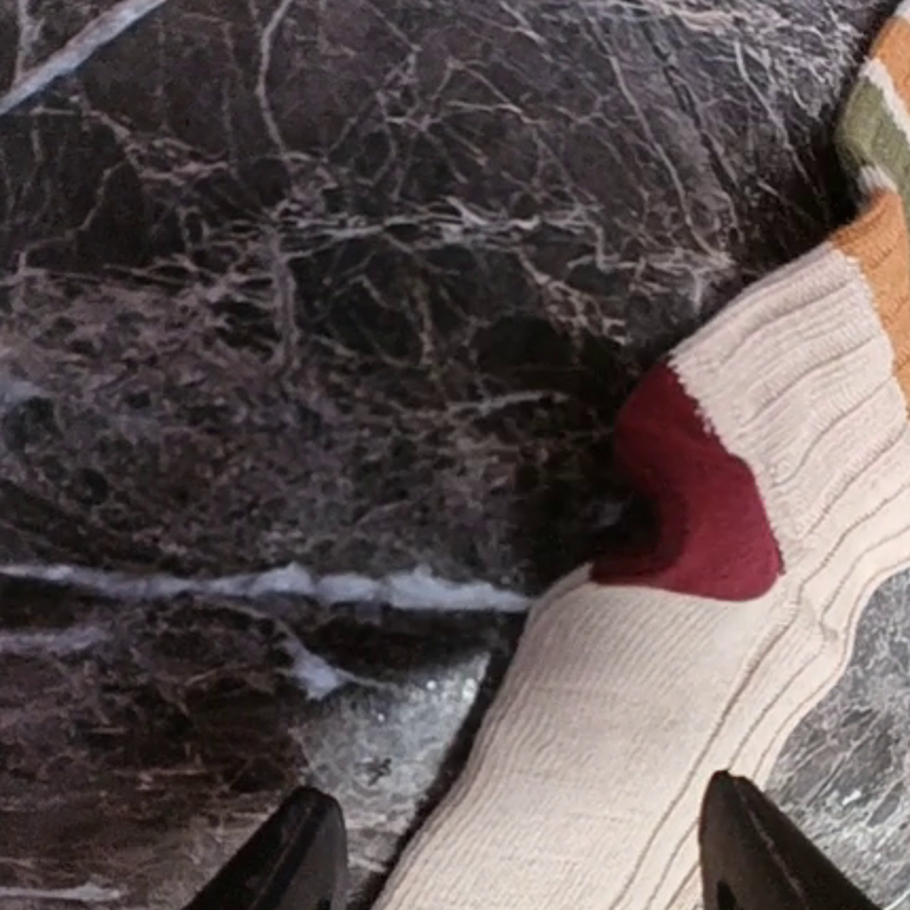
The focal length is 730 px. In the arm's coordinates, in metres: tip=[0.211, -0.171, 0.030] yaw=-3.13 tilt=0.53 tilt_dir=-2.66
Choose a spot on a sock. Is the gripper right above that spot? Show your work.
Sock: at (790, 441)
Spot straight below the gripper: (463, 747)
Gap right in the image ~ 0.061 m
Gap up in the image ~ 0.046 m
Image right, in the arm's axes = (cos(yaw), sin(yaw)) = (cos(-3.13), sin(-3.13)) = (-1.000, -0.012)
Image up, in the arm's axes = (-sin(yaw), cos(yaw)) = (0.012, -1.000)
Move = gap right * image right + gap up * image up = 0.061 * (-1.000, -0.012) + 0.046 * (0.012, -1.000) = (-0.060, -0.047) m
Target = tip + move = (0.211, -0.171) + (-0.060, -0.047) = (0.151, -0.218) m
Distance to move = sqrt((-0.060)**2 + (-0.047)**2) = 0.076 m
Lined up (within 0.02 m)? 0.076 >= 0.02, so no
